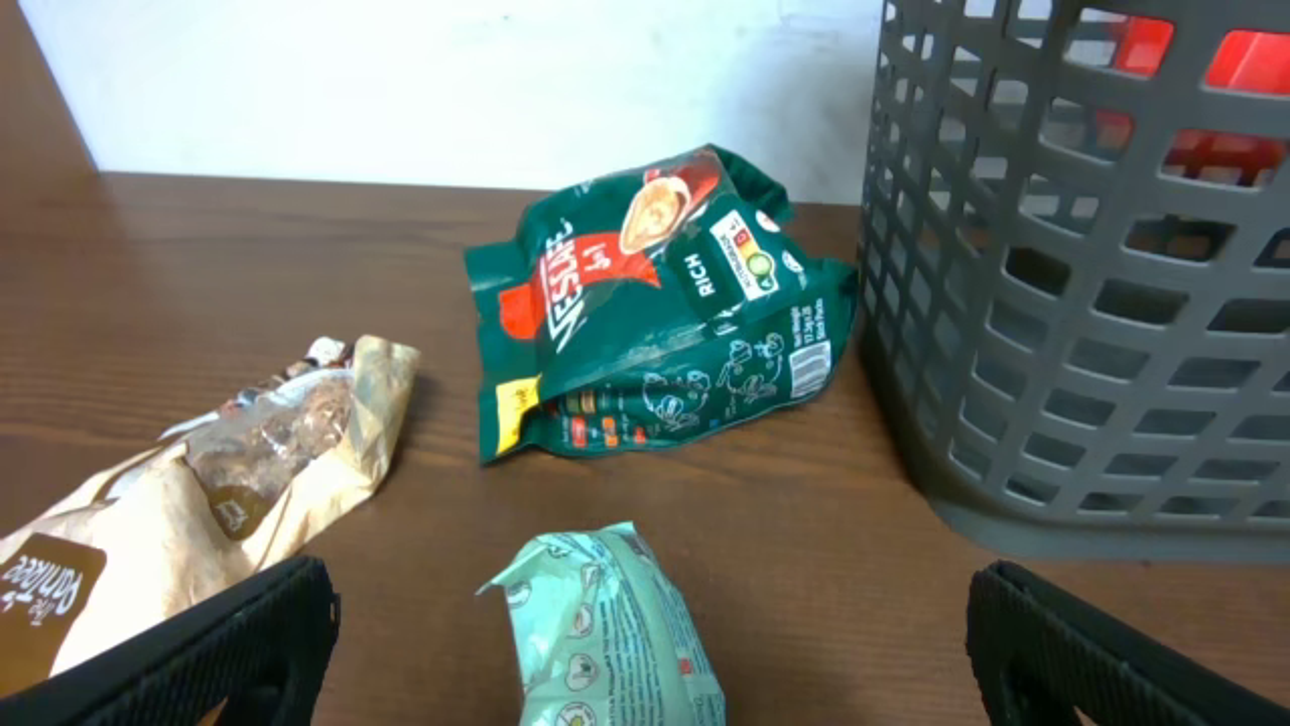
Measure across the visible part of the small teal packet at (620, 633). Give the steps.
Physical span ~ 6.0 cm
Endpoints: (521, 663), (689, 613)
Span in pixels = sqrt((689 - 521)**2 + (663 - 613)**2) = 175 px
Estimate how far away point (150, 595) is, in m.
0.223
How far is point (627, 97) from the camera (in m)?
0.561
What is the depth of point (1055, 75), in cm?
18.2
